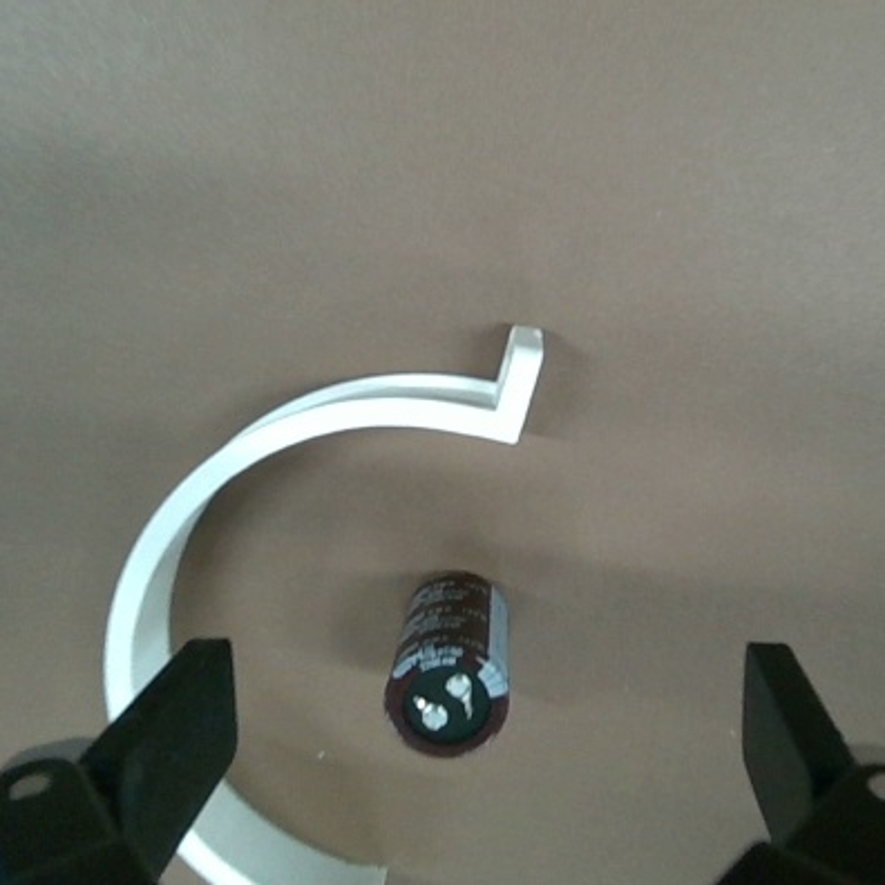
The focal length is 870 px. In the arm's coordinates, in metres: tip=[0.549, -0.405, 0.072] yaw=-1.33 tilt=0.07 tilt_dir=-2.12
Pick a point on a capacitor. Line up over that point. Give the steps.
Capacitor: at (450, 664)
Where the gripper would land: (492, 548)
Gap right in the picture: about -0.010 m
Gap up in the picture: about -0.011 m
Picture right, in the arm's axes = (cos(yaw), sin(yaw)) = (cos(-1.33), sin(-1.33)) = (0.238, -0.971)
Picture up, in the arm's axes = (-sin(yaw), cos(yaw)) = (0.971, 0.238)
Move = gap right * picture right + gap up * picture up = -0.010 * (0.238, -0.971) + (-0.011) * (0.971, 0.238) = (-0.013, 0.007) m
Target = tip + move = (0.549, -0.405) + (-0.013, 0.007) = (0.536, -0.398) m
Length of the move = sqrt((-0.013)^2 + 0.007^2) = 0.015 m
Lined up already (within 0.02 m)? 0.015 < 0.02, so yes
